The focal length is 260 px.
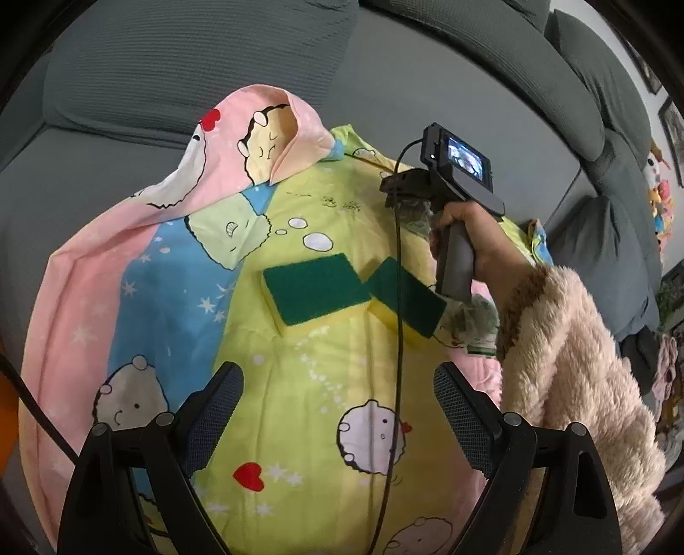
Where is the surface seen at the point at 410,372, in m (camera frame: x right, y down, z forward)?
(0.074, 0.084, 0.262)

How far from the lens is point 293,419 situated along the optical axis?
0.202 metres

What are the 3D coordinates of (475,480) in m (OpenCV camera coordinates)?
(0.152, 0.211, 0.212)

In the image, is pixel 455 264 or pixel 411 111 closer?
pixel 455 264

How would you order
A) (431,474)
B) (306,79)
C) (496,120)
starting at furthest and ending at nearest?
1. (496,120)
2. (306,79)
3. (431,474)

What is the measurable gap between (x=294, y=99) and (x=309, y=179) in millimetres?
146

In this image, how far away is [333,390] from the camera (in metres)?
0.226

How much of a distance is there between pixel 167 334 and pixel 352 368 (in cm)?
17.4

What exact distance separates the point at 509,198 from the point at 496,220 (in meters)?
0.444

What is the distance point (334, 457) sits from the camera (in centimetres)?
19.3

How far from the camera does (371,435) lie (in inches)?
8.44

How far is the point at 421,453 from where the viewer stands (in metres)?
0.217

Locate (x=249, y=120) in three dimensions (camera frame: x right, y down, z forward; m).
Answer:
(-0.115, -0.221, 0.273)

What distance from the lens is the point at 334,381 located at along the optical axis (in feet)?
0.761

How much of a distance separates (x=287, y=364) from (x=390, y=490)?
15.3 cm

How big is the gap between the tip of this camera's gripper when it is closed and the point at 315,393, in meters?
0.106

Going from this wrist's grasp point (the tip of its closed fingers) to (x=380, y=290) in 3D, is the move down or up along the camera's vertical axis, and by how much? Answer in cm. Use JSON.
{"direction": "up", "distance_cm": 3.7}

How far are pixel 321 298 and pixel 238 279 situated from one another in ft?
0.305

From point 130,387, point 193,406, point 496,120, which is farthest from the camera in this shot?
point 496,120

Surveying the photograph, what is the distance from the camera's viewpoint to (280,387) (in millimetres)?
213

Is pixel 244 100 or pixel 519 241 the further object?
pixel 519 241

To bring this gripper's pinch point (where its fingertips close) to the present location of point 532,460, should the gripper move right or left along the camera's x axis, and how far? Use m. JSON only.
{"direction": "right", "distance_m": 0.055}

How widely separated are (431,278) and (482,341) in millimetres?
121

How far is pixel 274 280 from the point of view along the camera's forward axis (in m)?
0.235

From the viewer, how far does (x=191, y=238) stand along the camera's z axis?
0.799ft

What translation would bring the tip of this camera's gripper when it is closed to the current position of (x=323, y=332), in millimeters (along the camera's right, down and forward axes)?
(-15, 4, 124)

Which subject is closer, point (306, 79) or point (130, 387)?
point (130, 387)
